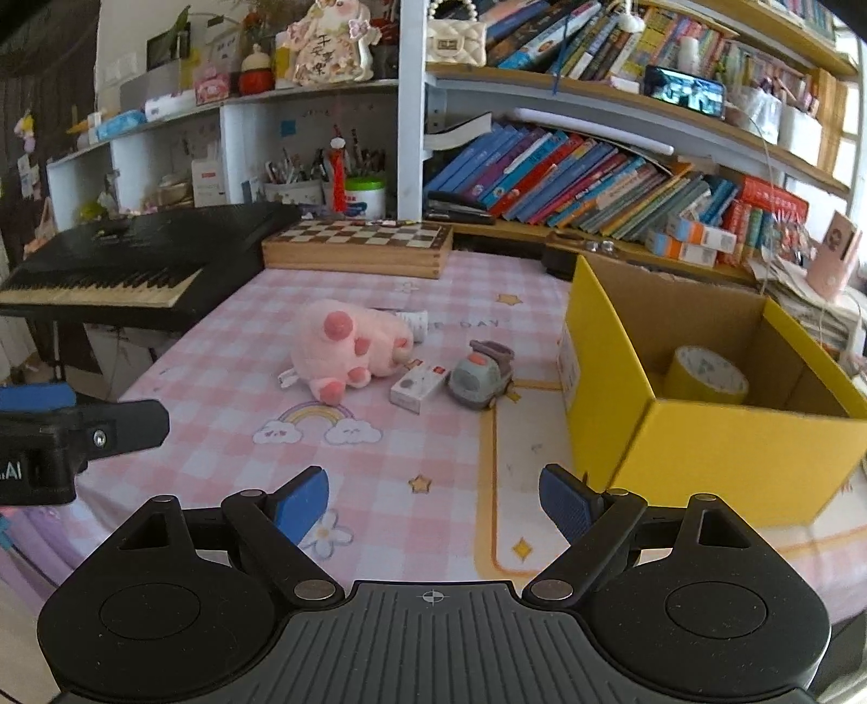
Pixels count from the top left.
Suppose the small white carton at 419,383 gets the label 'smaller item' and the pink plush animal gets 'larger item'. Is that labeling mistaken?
No.
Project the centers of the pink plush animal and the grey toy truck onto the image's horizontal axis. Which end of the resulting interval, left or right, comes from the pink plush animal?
Left.
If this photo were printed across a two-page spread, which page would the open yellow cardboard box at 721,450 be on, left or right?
Right.
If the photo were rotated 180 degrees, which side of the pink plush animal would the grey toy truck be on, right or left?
Left.
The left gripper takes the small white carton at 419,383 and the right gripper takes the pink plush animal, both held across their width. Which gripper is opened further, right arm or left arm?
Right arm.
